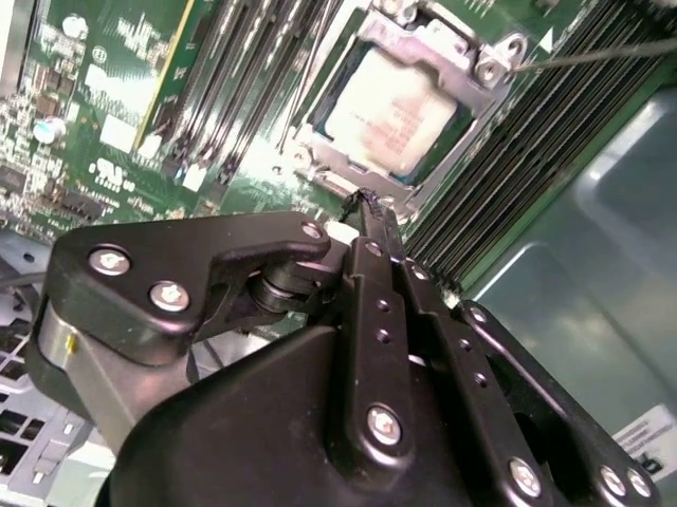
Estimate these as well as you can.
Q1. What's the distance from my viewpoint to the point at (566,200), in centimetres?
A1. 19.5

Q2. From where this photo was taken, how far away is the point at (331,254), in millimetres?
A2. 124

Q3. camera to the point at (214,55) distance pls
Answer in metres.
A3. 0.161

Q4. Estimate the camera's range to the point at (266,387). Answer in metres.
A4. 0.071

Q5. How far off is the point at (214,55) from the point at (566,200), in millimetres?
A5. 167

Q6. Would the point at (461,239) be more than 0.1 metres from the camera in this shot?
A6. yes

